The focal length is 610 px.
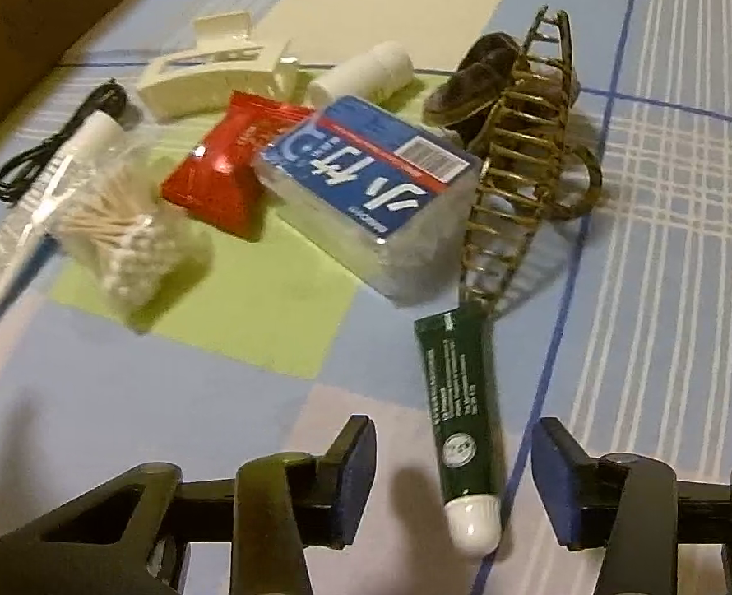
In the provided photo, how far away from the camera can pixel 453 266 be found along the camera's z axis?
22.6 cm

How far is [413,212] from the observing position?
0.679ft

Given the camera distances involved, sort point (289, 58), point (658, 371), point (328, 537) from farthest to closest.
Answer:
point (289, 58) > point (658, 371) > point (328, 537)

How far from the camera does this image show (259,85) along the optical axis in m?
0.300

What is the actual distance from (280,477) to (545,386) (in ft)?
0.412

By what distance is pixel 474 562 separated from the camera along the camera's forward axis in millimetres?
168

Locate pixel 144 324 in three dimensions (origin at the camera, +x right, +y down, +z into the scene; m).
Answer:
(-0.091, 0.011, 0.243)

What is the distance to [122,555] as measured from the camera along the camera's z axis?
6.7cm

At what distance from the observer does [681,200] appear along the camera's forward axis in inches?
8.78

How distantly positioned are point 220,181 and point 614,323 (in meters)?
0.164

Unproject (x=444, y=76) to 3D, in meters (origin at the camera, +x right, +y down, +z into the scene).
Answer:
(0.037, -0.109, 0.293)

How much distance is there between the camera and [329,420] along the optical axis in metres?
0.203

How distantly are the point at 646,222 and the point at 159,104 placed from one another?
254 millimetres

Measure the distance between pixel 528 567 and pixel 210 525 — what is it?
0.112m

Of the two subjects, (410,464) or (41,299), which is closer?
(410,464)

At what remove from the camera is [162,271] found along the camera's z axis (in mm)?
240

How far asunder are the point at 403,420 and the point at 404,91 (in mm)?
170

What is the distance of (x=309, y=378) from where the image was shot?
21.4 centimetres

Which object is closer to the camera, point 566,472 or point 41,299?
point 566,472

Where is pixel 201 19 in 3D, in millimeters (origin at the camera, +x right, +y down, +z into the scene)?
(-95, -152, 312)

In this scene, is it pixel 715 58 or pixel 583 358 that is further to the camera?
pixel 715 58

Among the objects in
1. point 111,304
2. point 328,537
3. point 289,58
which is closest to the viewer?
point 328,537

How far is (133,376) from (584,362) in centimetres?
16.7
